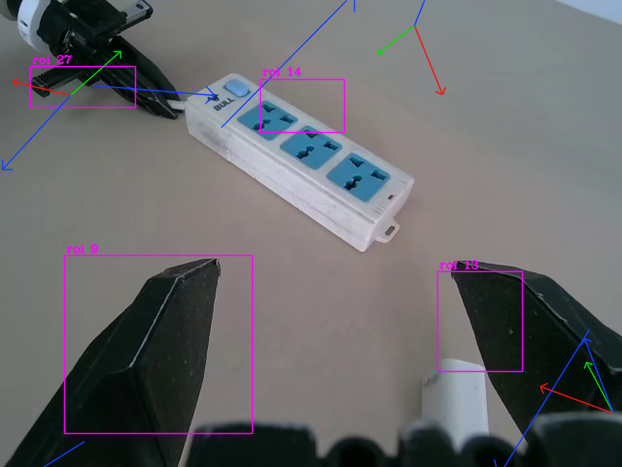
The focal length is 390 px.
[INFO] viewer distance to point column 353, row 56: 42 cm
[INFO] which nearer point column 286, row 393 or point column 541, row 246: point column 286, row 393
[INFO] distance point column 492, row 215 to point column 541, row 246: 5 cm
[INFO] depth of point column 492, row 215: 33 cm
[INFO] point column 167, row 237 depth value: 26 cm
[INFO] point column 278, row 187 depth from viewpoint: 28 cm
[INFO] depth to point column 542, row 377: 7 cm
